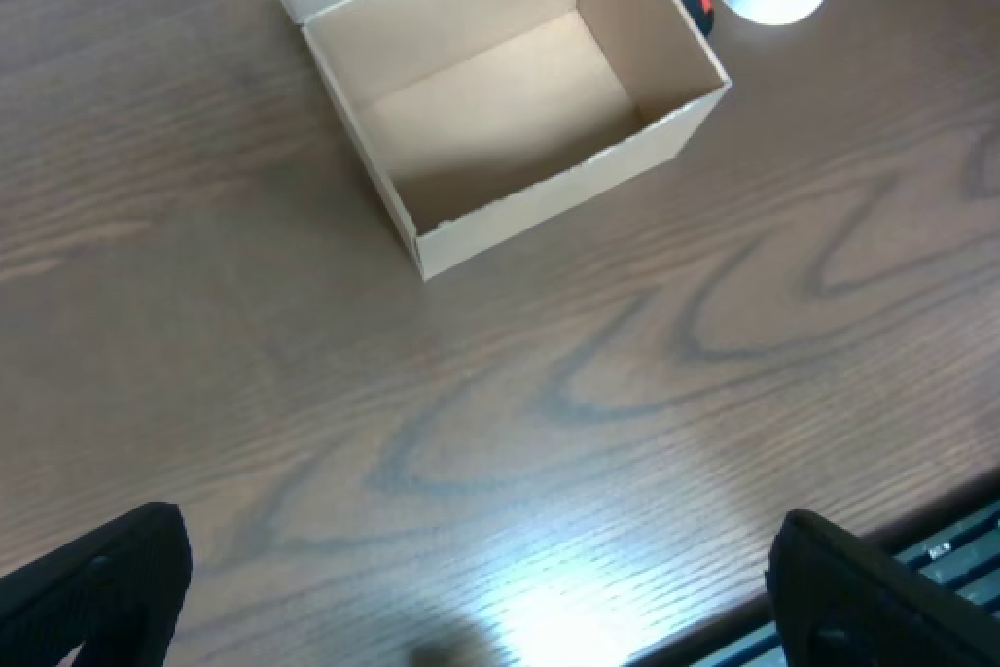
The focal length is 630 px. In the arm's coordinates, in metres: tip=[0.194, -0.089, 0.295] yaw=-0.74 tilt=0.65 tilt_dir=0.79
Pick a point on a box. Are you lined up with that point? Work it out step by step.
Box: at (524, 80)
Where the gripper would land, going straight down: (458, 464)
Gap right in the image ≈ 0.042 m
Gap up in the image ≈ 0.261 m
Image right, in the arm's axes = (cos(yaw), sin(yaw)) = (cos(-0.74), sin(-0.74)) = (0.738, -0.674)
Image up, in the arm's axes = (-sin(yaw), cos(yaw)) = (0.674, 0.738)
Move = gap right * image right + gap up * image up = 0.042 * (0.738, -0.674) + 0.261 * (0.674, 0.738) = (0.207, 0.164) m
Target = tip + move = (0.194, -0.089) + (0.207, 0.164) = (0.401, 0.075) m
Length of the move = sqrt(0.207^2 + 0.164^2) = 0.264 m
Lined up (within 0.02 m)? 0.264 >= 0.02, so no
